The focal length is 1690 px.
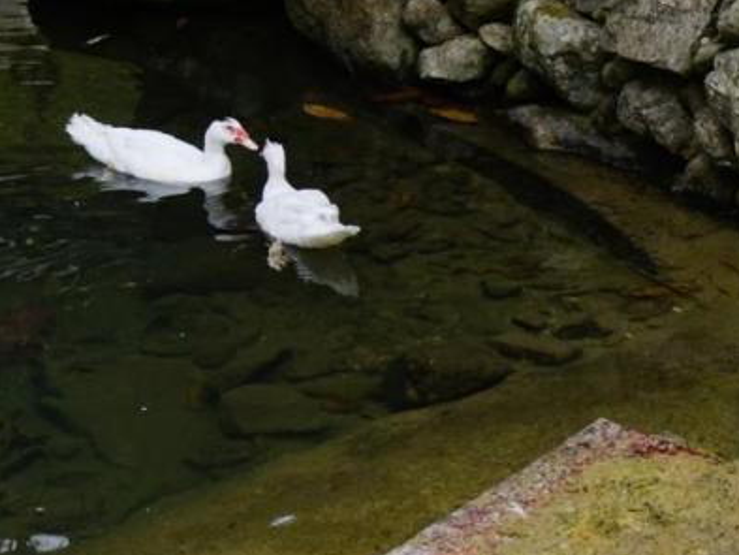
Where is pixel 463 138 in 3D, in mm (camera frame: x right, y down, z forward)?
(514, -761, 9234)

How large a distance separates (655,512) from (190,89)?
581cm

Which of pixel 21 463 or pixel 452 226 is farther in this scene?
pixel 452 226

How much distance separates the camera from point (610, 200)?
27.5 feet

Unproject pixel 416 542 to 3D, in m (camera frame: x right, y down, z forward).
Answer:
(0.14, 0.79, 5.09)

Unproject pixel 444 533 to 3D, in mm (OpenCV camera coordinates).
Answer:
(227, 769, 5130)

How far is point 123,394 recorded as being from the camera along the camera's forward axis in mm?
6724

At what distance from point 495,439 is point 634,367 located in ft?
2.74

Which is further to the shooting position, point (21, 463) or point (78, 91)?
point (78, 91)

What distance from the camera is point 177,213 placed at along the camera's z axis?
8.62 meters

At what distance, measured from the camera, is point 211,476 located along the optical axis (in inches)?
243

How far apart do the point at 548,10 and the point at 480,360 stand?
2671 mm

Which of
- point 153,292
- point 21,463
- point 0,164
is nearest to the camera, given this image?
point 21,463

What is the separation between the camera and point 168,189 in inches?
349

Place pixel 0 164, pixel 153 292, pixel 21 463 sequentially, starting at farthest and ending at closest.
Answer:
pixel 0 164
pixel 153 292
pixel 21 463

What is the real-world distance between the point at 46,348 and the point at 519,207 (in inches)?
101

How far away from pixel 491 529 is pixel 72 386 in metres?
2.26

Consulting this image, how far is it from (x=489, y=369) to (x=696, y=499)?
1649mm

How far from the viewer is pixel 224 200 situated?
889 centimetres

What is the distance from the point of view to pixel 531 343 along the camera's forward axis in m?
7.08

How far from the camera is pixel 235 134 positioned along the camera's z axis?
895 centimetres

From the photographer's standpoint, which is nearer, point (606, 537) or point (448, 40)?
point (606, 537)

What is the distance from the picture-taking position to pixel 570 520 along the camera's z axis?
5198mm
